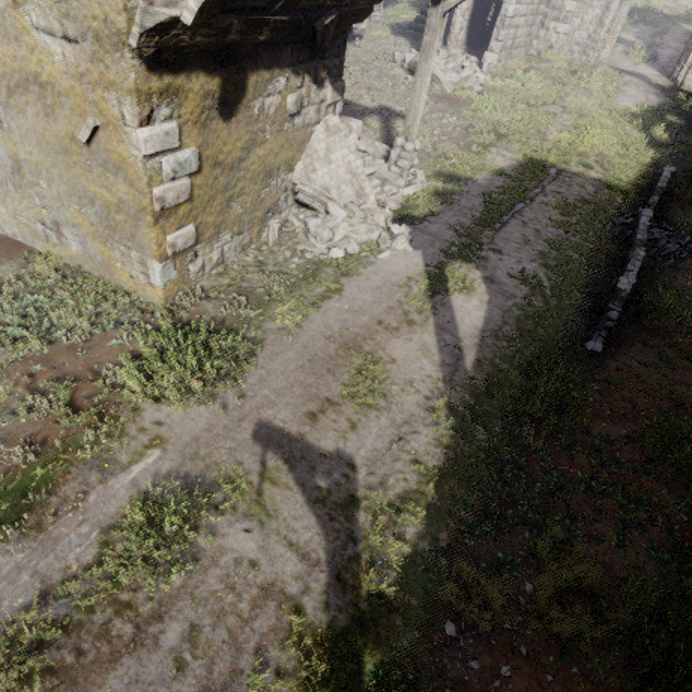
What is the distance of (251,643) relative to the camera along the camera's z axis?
4866mm

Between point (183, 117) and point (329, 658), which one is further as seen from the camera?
point (183, 117)

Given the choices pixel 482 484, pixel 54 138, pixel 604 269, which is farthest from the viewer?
pixel 604 269

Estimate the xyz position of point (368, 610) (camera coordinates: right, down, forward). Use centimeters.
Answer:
(25, 294, 527)

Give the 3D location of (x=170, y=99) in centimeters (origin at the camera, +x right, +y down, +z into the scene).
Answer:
(-251, -352, 698)

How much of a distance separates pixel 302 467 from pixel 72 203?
6.06 meters

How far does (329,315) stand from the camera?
8.76 meters

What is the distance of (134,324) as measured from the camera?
8130mm

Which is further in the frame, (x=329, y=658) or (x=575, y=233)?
(x=575, y=233)

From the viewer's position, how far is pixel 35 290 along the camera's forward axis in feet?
28.3

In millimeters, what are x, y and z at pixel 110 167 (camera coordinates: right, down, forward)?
(-3570, -2702, 7367)

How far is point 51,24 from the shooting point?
6475 millimetres

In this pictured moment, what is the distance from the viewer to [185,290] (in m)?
9.01

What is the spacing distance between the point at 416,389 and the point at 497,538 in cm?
253

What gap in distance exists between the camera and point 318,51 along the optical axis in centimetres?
958

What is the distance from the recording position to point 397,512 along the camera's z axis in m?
6.12

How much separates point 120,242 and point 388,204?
6317 millimetres

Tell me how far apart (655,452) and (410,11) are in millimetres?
33336

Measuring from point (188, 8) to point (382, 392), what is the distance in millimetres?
5457

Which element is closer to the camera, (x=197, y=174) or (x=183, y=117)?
(x=183, y=117)

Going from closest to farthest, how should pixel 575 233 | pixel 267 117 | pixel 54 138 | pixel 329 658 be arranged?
pixel 329 658
pixel 54 138
pixel 267 117
pixel 575 233

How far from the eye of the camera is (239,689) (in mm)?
4563

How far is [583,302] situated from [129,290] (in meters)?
9.02
